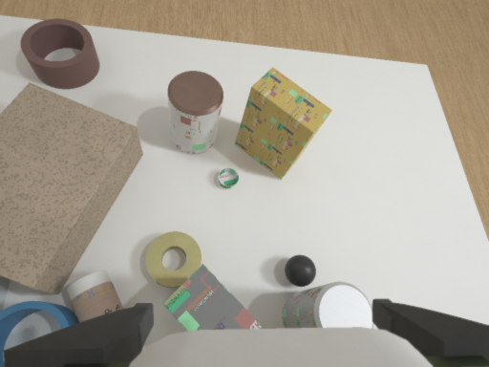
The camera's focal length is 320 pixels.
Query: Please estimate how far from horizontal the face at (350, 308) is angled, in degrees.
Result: 0
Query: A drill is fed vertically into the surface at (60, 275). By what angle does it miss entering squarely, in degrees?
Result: 90
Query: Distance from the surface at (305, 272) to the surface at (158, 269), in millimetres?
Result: 191
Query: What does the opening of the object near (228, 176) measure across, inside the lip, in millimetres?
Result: 30
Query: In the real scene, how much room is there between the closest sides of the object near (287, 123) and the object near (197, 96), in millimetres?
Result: 32
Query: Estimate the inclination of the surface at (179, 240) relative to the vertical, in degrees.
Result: 90
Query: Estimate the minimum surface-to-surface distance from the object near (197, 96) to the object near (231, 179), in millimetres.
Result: 44
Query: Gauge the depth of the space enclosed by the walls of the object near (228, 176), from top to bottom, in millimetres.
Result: 12
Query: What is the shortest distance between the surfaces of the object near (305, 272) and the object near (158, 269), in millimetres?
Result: 115
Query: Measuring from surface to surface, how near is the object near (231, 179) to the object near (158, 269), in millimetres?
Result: 92
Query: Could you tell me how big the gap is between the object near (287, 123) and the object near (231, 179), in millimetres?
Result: 44
